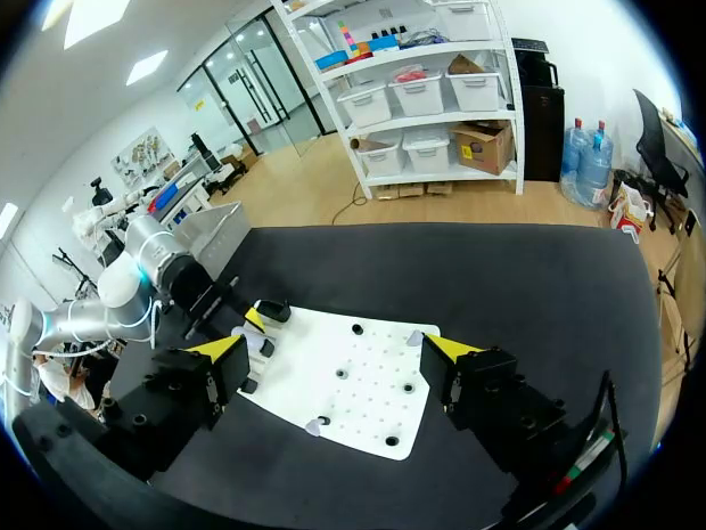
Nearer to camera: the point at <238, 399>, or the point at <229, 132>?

point at <238, 399>

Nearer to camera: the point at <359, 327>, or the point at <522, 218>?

point at <359, 327>

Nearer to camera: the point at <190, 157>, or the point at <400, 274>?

point at <400, 274>

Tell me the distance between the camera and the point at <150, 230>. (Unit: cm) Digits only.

30.1

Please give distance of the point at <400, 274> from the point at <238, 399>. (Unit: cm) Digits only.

30.0

